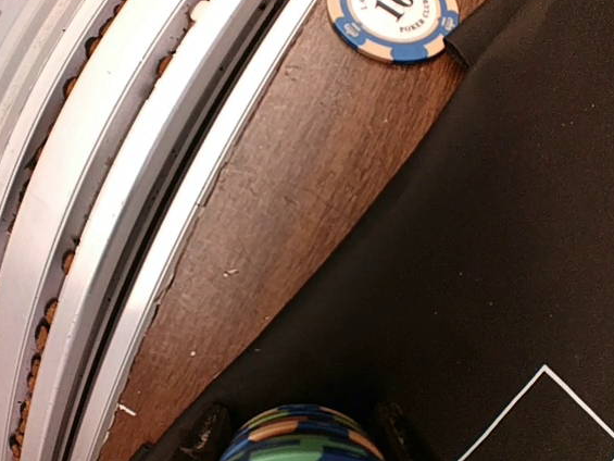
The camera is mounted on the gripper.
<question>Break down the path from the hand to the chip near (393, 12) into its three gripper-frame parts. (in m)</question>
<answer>right: 0.026, up: 0.106, forward: 0.045</answer>
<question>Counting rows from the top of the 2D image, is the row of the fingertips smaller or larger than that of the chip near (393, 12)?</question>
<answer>larger</answer>
